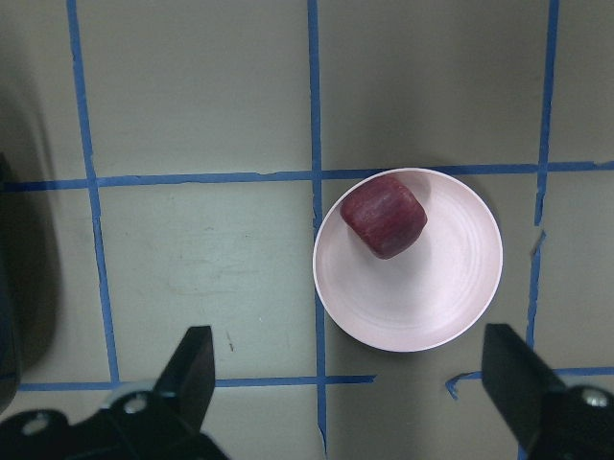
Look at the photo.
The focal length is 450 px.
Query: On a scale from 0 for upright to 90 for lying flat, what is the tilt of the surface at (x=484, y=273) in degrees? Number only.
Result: 52
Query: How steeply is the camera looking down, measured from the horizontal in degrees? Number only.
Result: 79
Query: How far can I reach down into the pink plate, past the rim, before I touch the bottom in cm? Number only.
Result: 2.2
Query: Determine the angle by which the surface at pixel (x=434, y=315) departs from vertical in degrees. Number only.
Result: 67
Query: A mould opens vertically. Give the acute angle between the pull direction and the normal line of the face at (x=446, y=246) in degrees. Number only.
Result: 2
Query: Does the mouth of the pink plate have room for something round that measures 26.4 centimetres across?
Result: no
